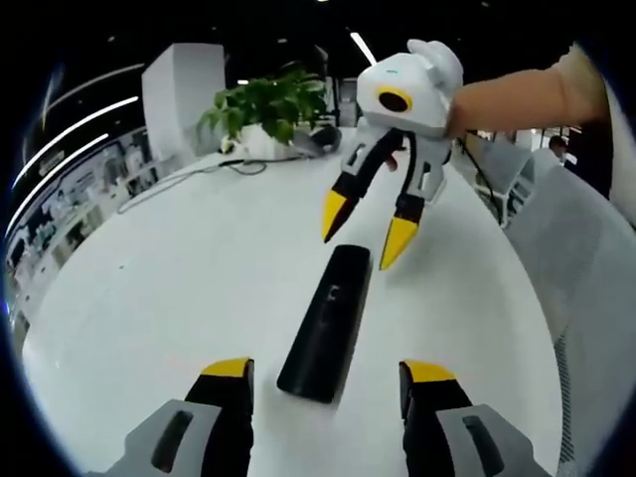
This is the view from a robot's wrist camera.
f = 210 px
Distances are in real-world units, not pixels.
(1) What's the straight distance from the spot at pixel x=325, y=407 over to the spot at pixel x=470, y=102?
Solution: approx. 29.7 centimetres
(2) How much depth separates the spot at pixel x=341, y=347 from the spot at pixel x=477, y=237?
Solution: approx. 11.3 centimetres
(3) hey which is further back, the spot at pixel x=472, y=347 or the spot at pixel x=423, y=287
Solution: the spot at pixel x=423, y=287
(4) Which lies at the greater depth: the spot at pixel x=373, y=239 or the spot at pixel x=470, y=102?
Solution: the spot at pixel x=373, y=239
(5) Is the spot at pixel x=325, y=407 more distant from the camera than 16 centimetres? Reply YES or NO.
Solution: NO
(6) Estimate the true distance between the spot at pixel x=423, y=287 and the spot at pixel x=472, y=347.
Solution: approx. 7.6 centimetres
